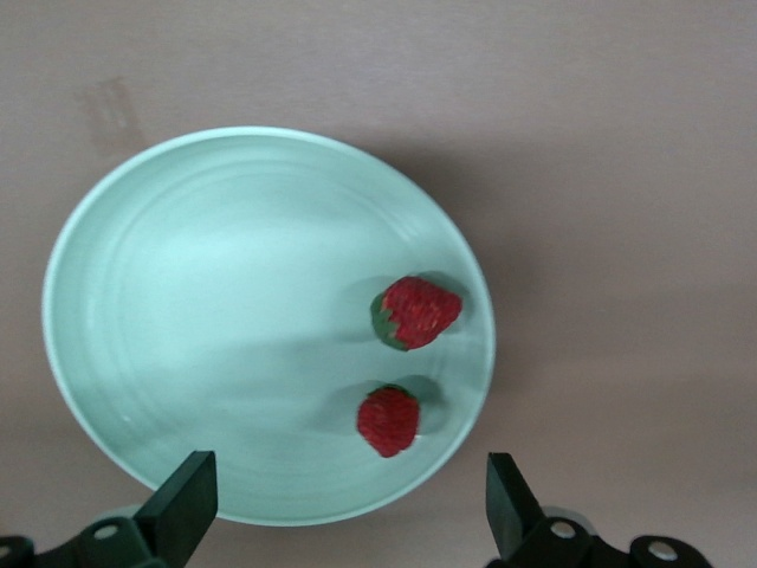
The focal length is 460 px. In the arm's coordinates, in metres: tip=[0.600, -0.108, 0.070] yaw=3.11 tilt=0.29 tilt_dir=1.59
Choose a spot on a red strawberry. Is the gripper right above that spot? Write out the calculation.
Red strawberry: at (390, 411)
Where the gripper would land: (359, 359)
Gap right in the image: about 0.015 m
Gap up in the image: about -0.019 m
Image right, in the arm's axes = (cos(yaw), sin(yaw)) = (cos(3.11), sin(3.11)) = (-1.000, 0.032)
Image up, in the arm's axes = (-sin(yaw), cos(yaw)) = (-0.032, -1.000)
Move = gap right * image right + gap up * image up = 0.015 * (-1.000, 0.032) + (-0.019) * (-0.032, -1.000) = (-0.014, 0.019) m
Goal = tip + move = (0.600, -0.108) + (-0.014, 0.019) = (0.586, -0.089) m
Distance to move = sqrt((-0.014)^2 + 0.019^2) = 0.024 m
Lined up (within 0.02 m)? 0.024 >= 0.02, so no
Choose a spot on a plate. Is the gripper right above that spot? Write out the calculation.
Plate: at (217, 272)
Where the gripper would land: (359, 359)
Gap right in the image: about -0.066 m
Gap up in the image: about 0.048 m
Image right, in the arm's axes = (cos(yaw), sin(yaw)) = (cos(3.11), sin(3.11)) = (-1.000, 0.032)
Image up, in the arm's axes = (-sin(yaw), cos(yaw)) = (-0.032, -1.000)
Move = gap right * image right + gap up * image up = -0.066 * (-1.000, 0.032) + 0.048 * (-0.032, -1.000) = (0.064, -0.050) m
Goal = tip + move = (0.600, -0.108) + (0.064, -0.050) = (0.664, -0.158) m
Distance to move = sqrt(0.064^2 + (-0.050)^2) = 0.081 m
Lined up (within 0.02 m)? 0.081 >= 0.02, so no
